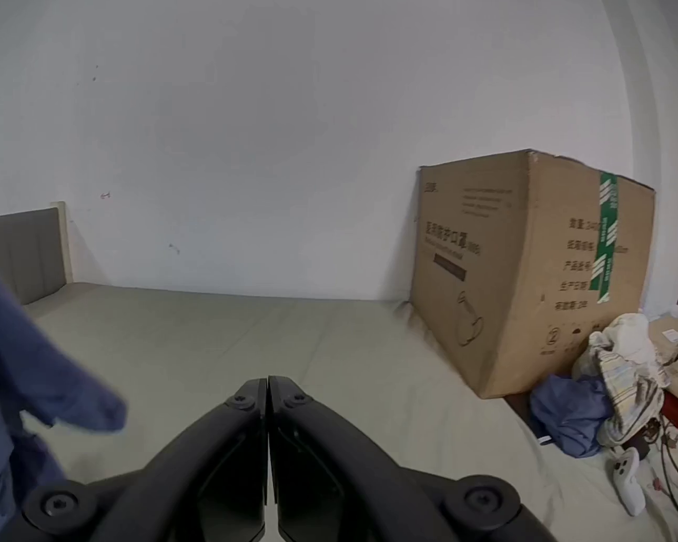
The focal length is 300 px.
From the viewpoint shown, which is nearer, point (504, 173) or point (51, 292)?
point (504, 173)

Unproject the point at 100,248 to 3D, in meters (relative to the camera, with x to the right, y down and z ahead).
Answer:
(-1.014, -0.085, 0.996)

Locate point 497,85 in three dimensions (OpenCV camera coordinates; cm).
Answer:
(68.3, -71.0, 96.7)

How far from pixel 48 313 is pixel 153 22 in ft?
4.051

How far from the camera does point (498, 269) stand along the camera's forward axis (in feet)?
1.886

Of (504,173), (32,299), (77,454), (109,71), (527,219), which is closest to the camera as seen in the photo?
(77,454)

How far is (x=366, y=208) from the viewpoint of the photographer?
3.490ft

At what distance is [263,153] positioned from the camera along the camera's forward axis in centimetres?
97.7

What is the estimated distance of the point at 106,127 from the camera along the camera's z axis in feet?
2.846

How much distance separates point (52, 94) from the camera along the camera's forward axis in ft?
2.522

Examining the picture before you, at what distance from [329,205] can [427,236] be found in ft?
1.170

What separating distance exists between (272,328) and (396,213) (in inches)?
23.61

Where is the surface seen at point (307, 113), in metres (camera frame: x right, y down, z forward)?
(-0.090, -0.550, 0.953)

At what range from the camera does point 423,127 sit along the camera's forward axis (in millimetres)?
1000

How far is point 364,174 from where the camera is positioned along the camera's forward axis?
103.0 centimetres

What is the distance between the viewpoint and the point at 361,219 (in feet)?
3.516

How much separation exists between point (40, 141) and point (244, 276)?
1240 millimetres

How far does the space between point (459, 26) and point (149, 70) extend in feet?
4.168

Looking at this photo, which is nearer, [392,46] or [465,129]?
[392,46]

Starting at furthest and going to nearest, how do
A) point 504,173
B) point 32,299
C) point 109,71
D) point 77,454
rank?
point 109,71 > point 32,299 > point 504,173 > point 77,454

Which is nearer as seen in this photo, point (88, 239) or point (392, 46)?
point (392, 46)

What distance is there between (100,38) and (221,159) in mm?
897

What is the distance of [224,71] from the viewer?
0.877 m
